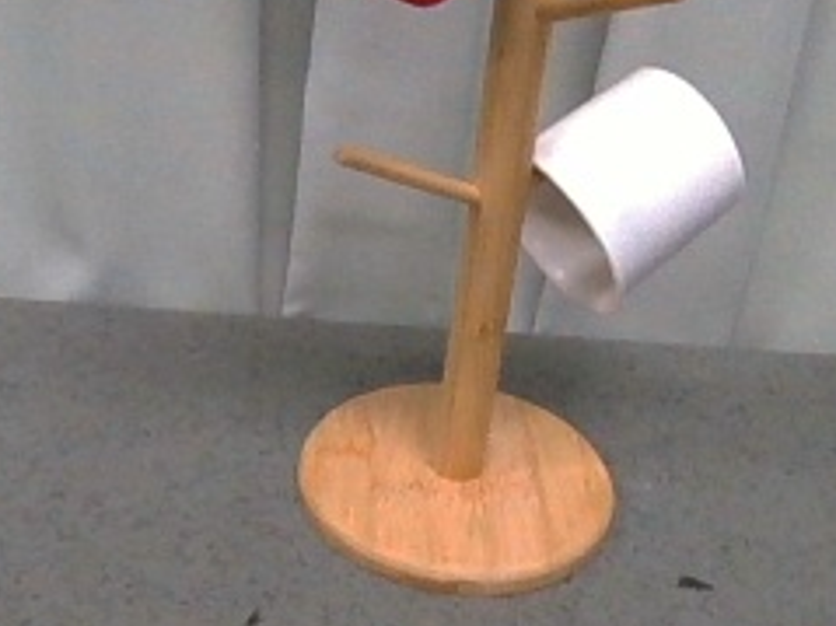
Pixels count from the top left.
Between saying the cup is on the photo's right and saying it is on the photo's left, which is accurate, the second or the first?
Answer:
The first
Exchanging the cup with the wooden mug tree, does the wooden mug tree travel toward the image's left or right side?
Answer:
Right
